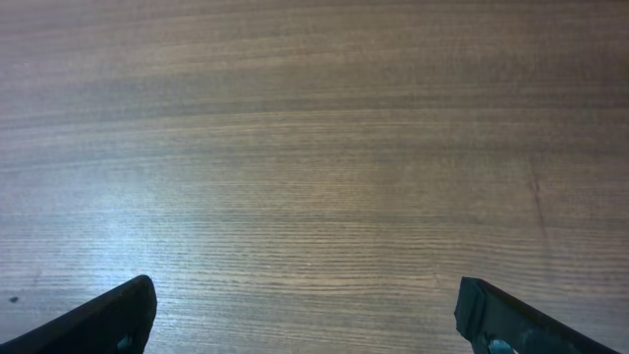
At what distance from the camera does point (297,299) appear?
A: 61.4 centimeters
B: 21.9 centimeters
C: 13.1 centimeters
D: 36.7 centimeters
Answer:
B
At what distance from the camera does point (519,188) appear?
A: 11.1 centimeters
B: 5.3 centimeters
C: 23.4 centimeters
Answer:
C
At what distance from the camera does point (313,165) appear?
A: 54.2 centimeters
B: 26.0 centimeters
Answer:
B
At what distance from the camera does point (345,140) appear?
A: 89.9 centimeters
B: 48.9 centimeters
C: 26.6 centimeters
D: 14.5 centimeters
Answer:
C
